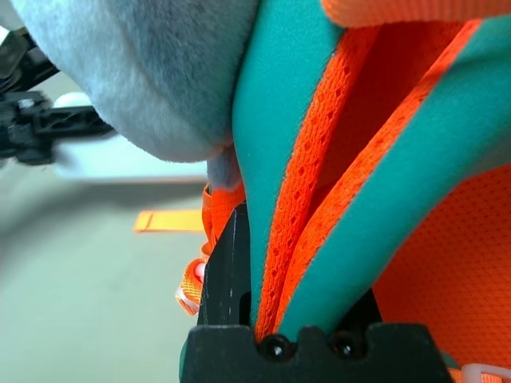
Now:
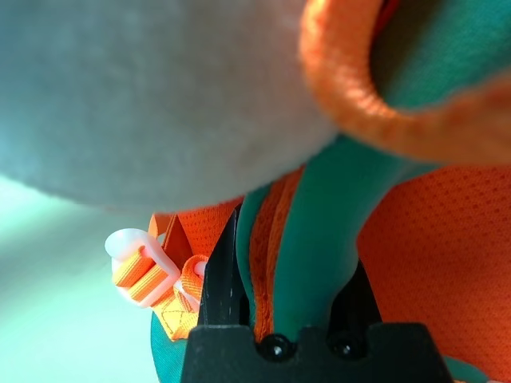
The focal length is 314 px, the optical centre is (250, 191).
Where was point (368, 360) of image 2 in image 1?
on the gripper
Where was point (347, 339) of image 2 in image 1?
on the gripper
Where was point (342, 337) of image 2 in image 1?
on the gripper
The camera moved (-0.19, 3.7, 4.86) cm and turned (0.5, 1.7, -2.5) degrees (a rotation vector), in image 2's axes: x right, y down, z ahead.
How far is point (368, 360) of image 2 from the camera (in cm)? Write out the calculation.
In image 1: it moves with the camera, so can't triangulate
Estimated depth ≈ 5.7 cm
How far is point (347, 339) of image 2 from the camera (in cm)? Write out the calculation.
In image 1: it moves with the camera, so can't triangulate
Estimated depth ≈ 6.3 cm
